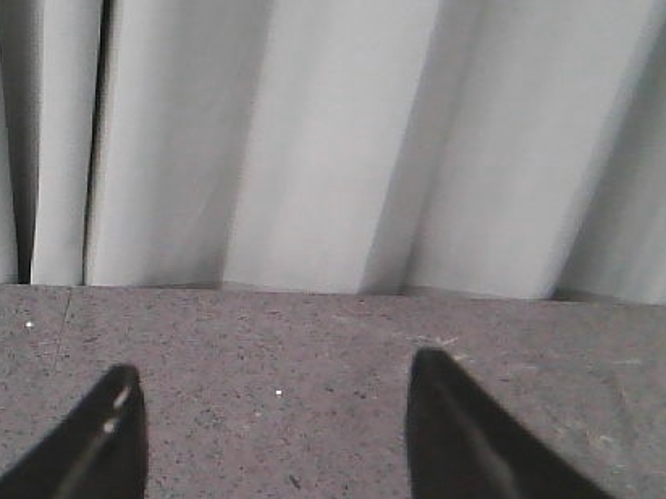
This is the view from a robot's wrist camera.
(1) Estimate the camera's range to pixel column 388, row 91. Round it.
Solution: 59 centimetres.
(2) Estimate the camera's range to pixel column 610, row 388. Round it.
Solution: 65 centimetres.
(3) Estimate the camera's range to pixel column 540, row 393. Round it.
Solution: 64 centimetres.
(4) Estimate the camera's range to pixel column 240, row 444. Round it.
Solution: 55 centimetres.
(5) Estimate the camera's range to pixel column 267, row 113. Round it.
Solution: 62 centimetres.
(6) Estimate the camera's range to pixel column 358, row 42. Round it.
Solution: 57 centimetres.
